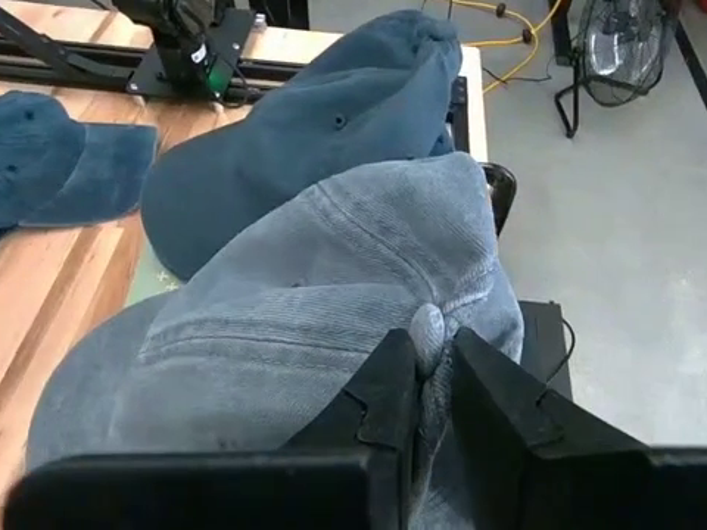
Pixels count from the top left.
> The surface at (504, 342) and the surface at (579, 39): which of them is farther from the lens?
It's the surface at (579, 39).
> The surface at (573, 371) to the surface at (495, 499), how far in m?
I'd say 1.428 m.
> How far into the scene is the surface at (231, 276), counting from the camera in m?
The depth is 0.156 m.
